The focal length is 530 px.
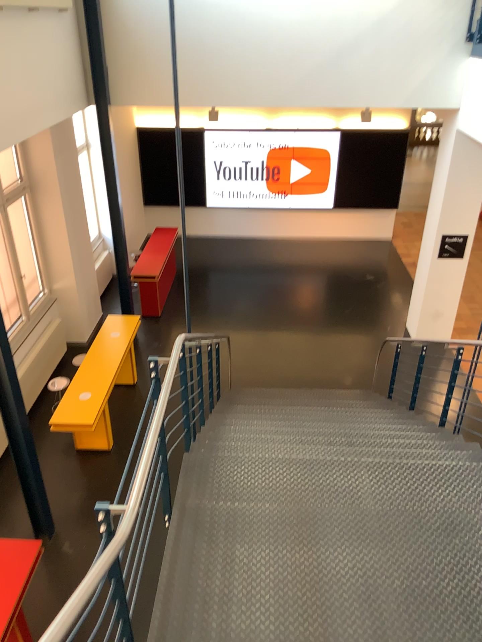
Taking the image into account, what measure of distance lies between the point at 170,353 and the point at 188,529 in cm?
103

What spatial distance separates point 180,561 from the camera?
2.75 m

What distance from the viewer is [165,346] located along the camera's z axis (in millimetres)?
2705

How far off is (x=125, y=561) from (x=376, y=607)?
1234 mm

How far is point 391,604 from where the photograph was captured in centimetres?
255

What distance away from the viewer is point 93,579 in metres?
1.37

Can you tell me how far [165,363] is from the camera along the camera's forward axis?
2.60m

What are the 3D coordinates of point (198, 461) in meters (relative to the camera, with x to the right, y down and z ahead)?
(-0.27, 0.96, 3.45)

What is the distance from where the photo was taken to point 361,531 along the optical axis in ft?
9.53

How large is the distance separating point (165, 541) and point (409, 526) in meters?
1.33

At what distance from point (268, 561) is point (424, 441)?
5.96 ft

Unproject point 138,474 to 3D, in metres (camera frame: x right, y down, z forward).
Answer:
(-0.39, 0.62, 2.06)

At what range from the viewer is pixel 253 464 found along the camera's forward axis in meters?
3.46

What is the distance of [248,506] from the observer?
10.0ft

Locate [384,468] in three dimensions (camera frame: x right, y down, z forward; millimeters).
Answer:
(901, 970, 3328)

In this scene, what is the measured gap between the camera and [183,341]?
2.84m
